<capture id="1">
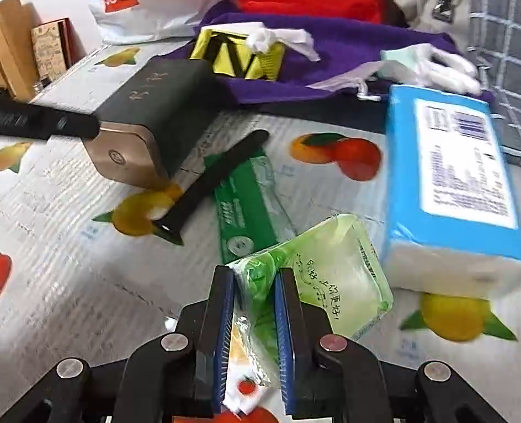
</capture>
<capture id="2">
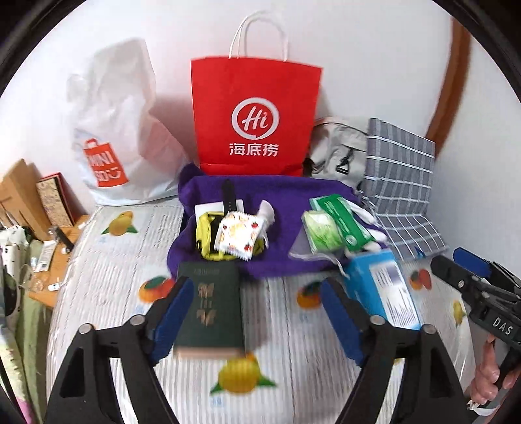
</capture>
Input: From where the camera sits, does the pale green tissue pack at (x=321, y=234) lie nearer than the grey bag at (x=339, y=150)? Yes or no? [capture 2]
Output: Yes.
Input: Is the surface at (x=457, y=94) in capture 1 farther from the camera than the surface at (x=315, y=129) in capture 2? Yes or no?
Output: No.
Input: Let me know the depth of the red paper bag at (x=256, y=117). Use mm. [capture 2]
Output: Approx. 323 millimetres.
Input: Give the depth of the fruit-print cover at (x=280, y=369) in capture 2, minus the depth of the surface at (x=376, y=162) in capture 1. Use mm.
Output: -66 millimetres.
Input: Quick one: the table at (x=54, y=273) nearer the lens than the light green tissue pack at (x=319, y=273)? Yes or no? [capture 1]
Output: No.
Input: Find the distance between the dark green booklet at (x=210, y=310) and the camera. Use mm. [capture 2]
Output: Approx. 203 millimetres.
